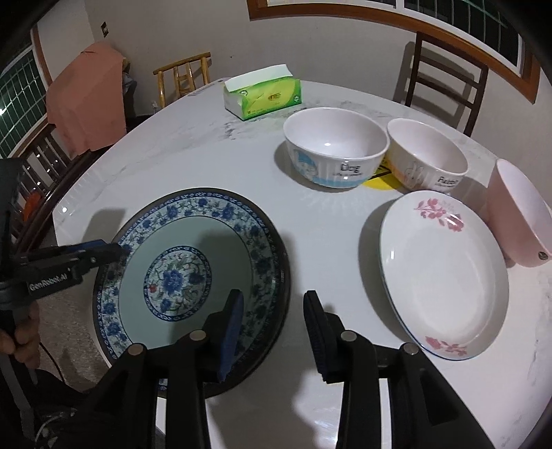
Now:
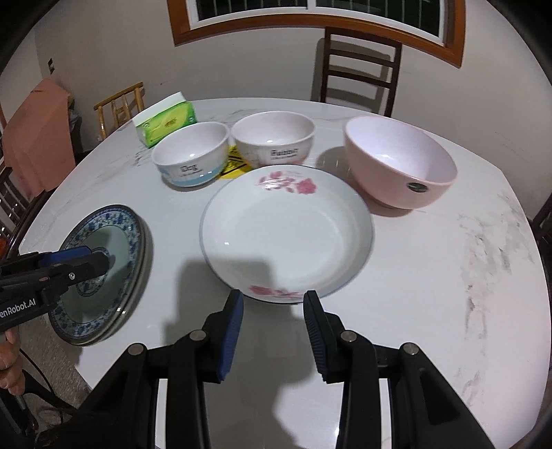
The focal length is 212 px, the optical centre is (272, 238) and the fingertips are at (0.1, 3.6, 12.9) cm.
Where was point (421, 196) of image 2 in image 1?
[539, 261]
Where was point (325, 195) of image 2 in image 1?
[471, 237]
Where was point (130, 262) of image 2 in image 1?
[261, 286]
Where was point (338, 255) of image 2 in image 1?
[480, 306]
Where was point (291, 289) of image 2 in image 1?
[450, 341]
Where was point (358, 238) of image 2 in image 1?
[495, 290]
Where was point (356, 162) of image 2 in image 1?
[501, 211]
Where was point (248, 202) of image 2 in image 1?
[411, 229]
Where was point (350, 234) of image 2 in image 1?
[488, 286]
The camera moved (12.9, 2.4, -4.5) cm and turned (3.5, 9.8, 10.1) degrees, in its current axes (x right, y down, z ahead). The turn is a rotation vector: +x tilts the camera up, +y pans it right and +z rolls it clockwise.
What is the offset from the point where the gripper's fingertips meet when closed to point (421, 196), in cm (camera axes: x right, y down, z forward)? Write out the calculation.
Same point in image 1: (539, 261)
Lens distortion: too large to triangulate
Estimated depth ~ 17.1 cm
Right of the camera ~ 14.8 cm
Down from the camera ~ -4.3 cm
From the fingertips = (right, down, depth) - fingertips = (14.8, -4.3, 17.1) - (0.1, 3.6, 12.9) = (14.7, -7.9, 4.2) cm
Is that point where the fingertips would close? no
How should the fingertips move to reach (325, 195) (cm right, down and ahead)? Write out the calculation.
Same point in image 1: (471, 237)
Lens distortion: too large to triangulate
Estimated depth ~ 24.2 cm
Right of the camera ~ 6.3 cm
Down from the camera ~ -5.1 cm
From the fingertips = (right, down, depth) - fingertips = (6.3, -5.1, 24.2) - (0.1, 3.6, 12.9) = (6.2, -8.7, 11.3) cm
Is that point where the fingertips would close? no
